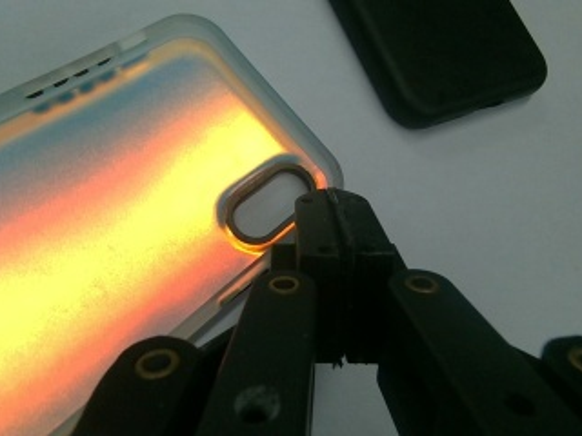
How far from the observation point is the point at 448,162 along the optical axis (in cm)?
14.2

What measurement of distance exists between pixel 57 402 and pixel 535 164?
0.574ft

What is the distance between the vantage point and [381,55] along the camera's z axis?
13.5 cm

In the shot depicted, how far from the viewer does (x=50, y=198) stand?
100 mm

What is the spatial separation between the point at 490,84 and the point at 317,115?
0.223ft

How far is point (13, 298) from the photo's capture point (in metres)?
0.09

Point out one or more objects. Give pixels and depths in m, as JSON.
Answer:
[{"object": "black phone case", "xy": [448, 55], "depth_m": 0.143}]

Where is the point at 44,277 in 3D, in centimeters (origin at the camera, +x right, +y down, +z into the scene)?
(-6.0, 1.4, 9.5)

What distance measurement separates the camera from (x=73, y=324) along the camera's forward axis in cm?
9.4

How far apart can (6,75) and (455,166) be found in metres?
0.14

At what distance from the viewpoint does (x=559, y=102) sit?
6.69 inches

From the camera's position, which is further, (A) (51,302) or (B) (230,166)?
(B) (230,166)

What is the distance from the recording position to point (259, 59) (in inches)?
5.15

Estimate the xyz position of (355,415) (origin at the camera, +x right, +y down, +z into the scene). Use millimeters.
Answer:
(18, 54, 107)

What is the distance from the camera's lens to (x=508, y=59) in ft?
0.50

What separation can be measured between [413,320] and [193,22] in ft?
0.38

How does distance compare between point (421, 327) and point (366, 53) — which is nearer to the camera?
point (421, 327)

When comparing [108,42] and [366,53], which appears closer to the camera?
[108,42]
